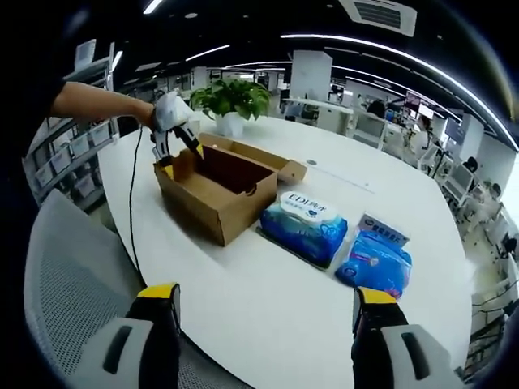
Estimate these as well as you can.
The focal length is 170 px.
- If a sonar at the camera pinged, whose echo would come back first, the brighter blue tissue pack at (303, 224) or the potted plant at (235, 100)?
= the brighter blue tissue pack
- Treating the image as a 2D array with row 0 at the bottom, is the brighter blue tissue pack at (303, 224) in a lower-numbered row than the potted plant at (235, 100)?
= yes
